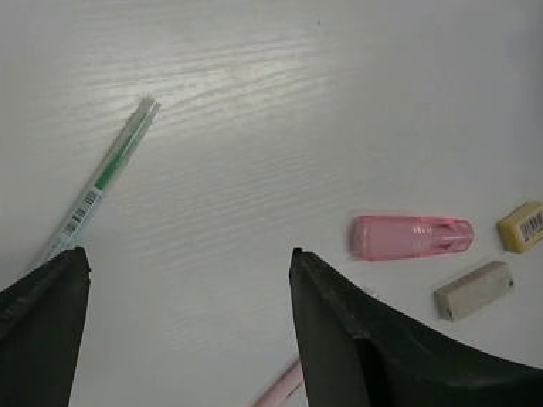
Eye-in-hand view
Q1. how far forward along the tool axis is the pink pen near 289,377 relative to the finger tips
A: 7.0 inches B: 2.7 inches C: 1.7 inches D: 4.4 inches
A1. C

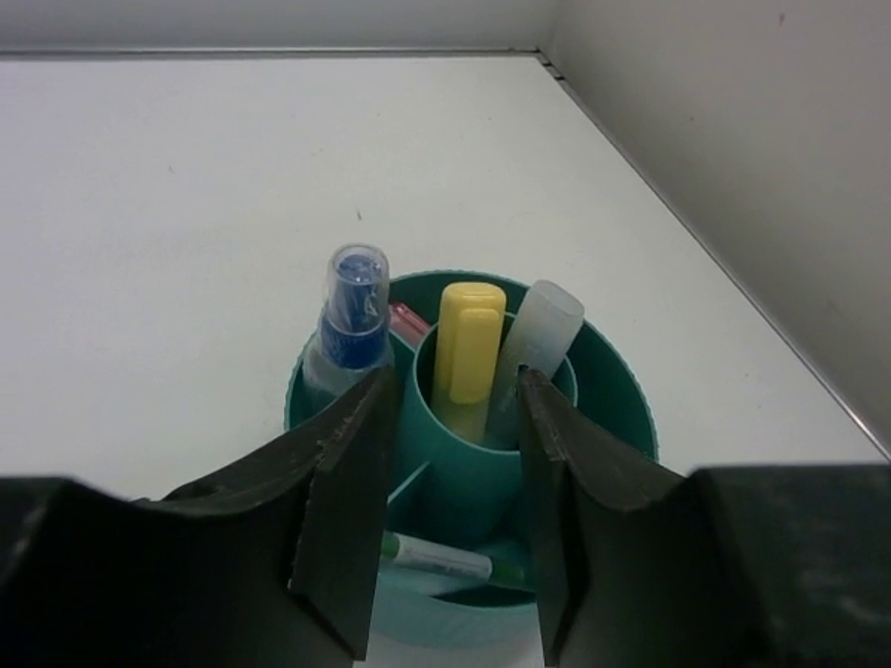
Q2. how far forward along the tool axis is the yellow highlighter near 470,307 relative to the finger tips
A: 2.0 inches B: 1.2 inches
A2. A

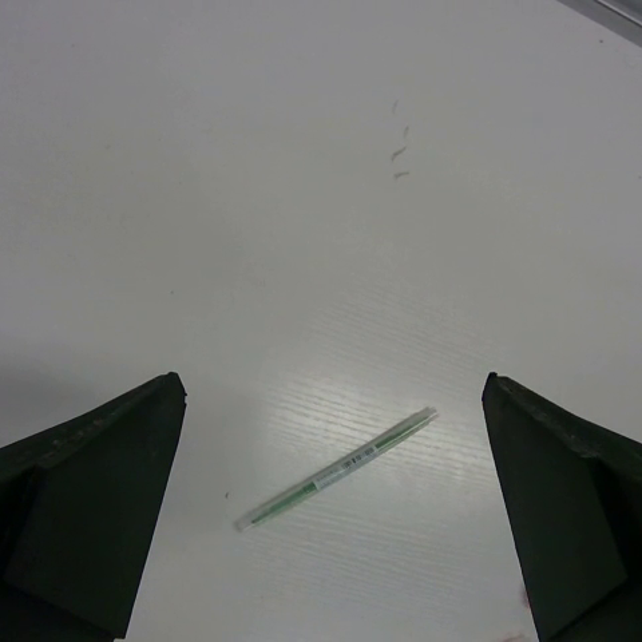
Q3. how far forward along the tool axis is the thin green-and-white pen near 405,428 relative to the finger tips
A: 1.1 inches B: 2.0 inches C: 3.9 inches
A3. C

